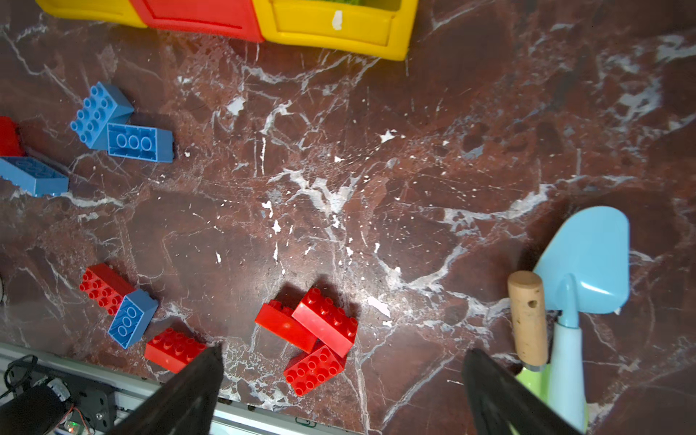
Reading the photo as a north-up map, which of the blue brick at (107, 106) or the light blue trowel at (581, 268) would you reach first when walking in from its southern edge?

The light blue trowel

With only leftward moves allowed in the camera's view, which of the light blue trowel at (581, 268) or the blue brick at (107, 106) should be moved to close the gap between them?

The light blue trowel

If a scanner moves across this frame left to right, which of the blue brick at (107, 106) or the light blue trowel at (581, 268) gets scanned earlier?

The blue brick

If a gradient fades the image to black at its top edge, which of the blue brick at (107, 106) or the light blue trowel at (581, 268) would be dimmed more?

The blue brick

